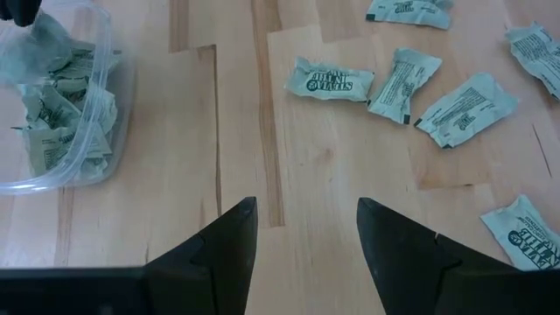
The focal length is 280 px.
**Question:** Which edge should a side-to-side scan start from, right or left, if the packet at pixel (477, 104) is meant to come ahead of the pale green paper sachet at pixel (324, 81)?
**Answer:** right

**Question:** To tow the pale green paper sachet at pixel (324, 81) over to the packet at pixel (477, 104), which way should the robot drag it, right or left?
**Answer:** right

